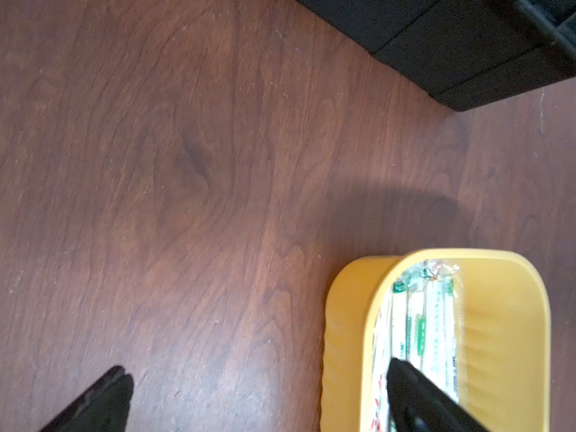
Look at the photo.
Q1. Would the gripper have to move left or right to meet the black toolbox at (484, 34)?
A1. right

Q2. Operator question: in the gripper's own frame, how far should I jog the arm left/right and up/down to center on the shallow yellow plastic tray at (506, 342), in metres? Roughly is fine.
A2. right: 0.20 / down: 0.10

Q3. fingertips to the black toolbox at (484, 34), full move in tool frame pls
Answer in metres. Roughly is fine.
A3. right: 0.14 / up: 0.11 / forward: 0.14

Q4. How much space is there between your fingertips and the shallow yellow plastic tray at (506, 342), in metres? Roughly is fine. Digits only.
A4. 0.24

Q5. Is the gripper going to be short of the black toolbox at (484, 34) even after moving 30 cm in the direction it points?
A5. Nope

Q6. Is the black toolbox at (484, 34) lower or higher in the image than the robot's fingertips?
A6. Higher

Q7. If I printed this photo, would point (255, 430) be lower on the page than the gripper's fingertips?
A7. Yep

